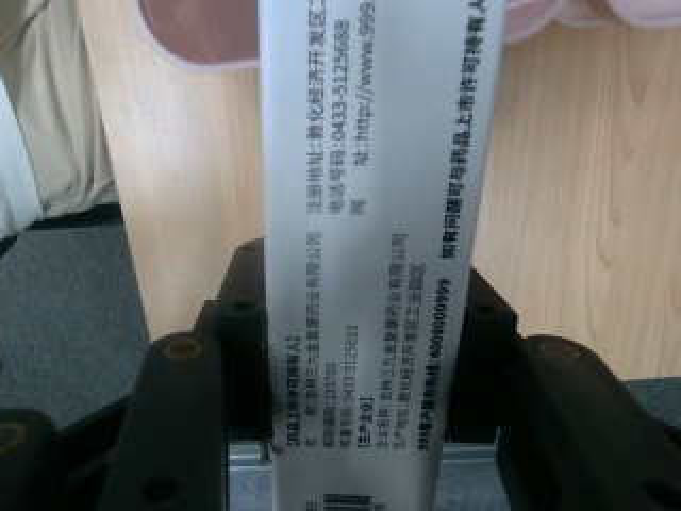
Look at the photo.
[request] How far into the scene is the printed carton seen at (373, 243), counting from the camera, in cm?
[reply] 6.5 cm
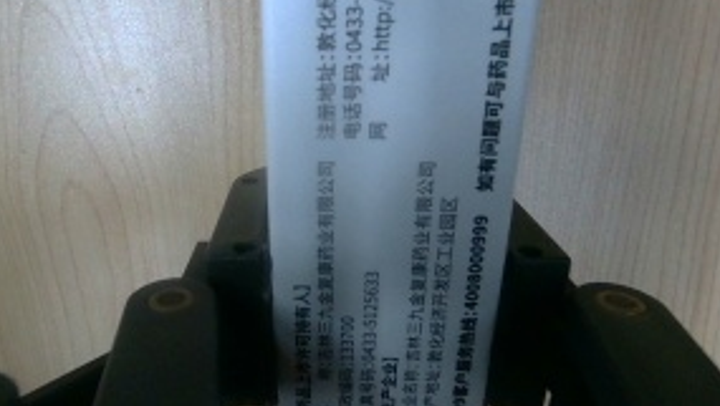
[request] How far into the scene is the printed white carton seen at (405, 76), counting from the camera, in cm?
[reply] 5.7 cm
